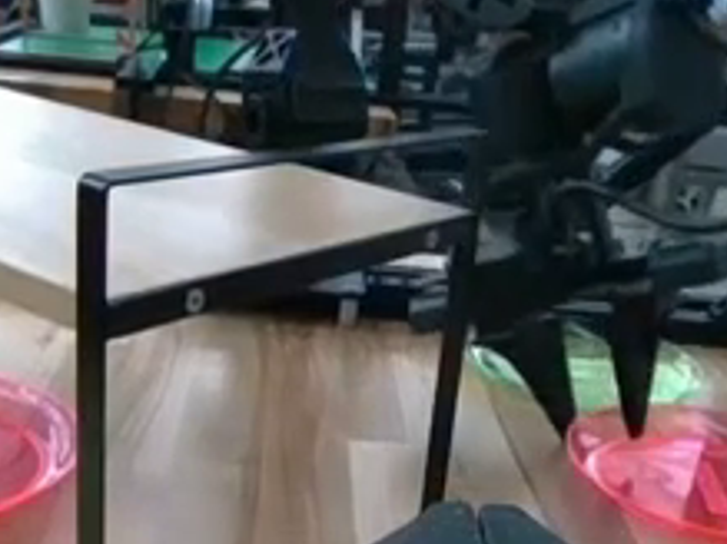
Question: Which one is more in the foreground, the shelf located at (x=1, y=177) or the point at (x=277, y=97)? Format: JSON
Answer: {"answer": "shelf located at (x=1, y=177)"}

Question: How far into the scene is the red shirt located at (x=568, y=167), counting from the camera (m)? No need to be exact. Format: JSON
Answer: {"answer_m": null}

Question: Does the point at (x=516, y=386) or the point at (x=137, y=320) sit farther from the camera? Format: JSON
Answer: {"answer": "point at (x=516, y=386)"}

